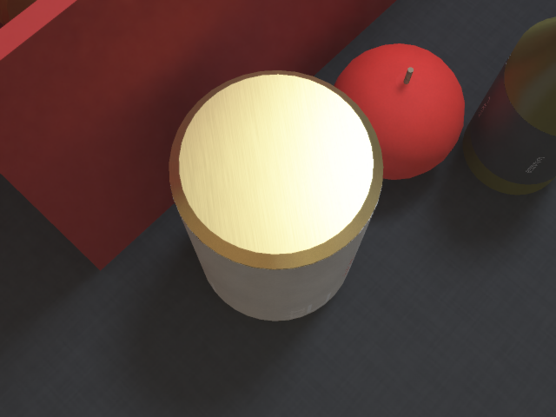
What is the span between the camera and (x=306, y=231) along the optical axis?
8.86 inches

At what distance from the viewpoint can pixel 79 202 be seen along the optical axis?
26.7 cm

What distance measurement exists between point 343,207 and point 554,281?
0.516 ft

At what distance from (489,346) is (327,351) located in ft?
0.249

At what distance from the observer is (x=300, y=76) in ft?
0.804

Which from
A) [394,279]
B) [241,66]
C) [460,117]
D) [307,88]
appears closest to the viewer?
[307,88]

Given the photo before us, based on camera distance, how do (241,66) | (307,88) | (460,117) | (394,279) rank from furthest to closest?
(394,279) > (460,117) > (241,66) > (307,88)

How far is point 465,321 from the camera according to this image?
326 millimetres

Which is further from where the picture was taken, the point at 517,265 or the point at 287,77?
the point at 517,265

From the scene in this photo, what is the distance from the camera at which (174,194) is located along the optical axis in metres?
0.233

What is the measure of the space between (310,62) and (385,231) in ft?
0.307

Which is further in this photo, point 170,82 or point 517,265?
point 517,265

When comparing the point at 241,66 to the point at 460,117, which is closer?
the point at 241,66

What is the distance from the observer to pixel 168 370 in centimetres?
31.8

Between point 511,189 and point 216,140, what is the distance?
173 millimetres

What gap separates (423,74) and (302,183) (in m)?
0.104

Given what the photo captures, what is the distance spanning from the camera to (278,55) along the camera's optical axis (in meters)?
0.312

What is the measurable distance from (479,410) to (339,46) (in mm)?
195

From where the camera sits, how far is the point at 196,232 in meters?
0.228

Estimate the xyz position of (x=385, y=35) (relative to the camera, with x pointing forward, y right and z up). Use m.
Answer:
(0.376, 0.059, 0.095)

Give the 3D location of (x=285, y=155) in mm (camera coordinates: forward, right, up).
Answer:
(234, 3, 18)

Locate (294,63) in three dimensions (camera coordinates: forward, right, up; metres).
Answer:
(0.335, 0.008, 0.071)

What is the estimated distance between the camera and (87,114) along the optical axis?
0.226 metres
